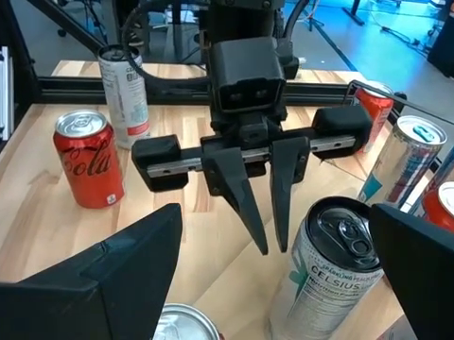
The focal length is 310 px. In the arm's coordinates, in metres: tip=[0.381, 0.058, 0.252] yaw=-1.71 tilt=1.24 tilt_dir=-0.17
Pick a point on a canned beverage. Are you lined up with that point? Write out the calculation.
Canned beverage: pixel (414, 142)
Going straight down, the gripper lands: below the picture
Gap right in the picture ≈ 0.160 m
Gap up in the picture ≈ 0.184 m
Picture right, in the arm's axes = (cos(yaw), sin(yaw)) = (cos(-1.71), sin(-1.71)) = (-0.139, -0.990)
Picture up, in the arm's axes = (-sin(yaw), cos(yaw)) = (0.990, -0.139)
Move = gap right · picture right + gap up · picture up = 0.160 · (-0.139, -0.990) + 0.184 · (0.990, -0.139) = (0.160, -0.184) m
Target = tip + move = (0.381, 0.058) + (0.160, -0.184) = (0.541, -0.126) m
Distance to move = √(0.160² + (-0.184)²) = 0.244 m
Lined up (within 0.02 m)? 0.244 ≥ 0.02, so no
